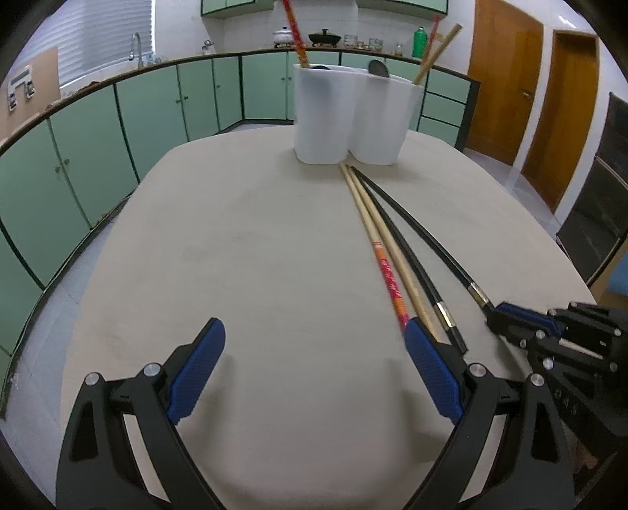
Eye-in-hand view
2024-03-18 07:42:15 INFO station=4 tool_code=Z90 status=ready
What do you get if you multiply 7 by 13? 91
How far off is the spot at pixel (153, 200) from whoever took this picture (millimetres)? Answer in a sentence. Its depth is about 228 millimetres.
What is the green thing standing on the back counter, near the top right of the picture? It looks like a green bottle or canister.
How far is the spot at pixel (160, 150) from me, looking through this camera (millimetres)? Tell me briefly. Around 1199 millimetres.
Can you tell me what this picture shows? It shows a kitchen seen through a wide-angle camera, with chopsticks and two white containers on a pale table and black gripper jaws in the foreground.
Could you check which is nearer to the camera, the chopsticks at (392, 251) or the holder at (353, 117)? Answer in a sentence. It looks like the chopsticks is nearer.
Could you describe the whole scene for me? A pale table fills the middle of a kitchen, with two white containers at its far end and several chopsticks lying loose in front of them. Light green cabinets with a dark countertop run along the walls, and there are brown wooden doors at the upper right. Black gripper parts with blue pads reach in from the bottom and right edges.
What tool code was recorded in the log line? Z90
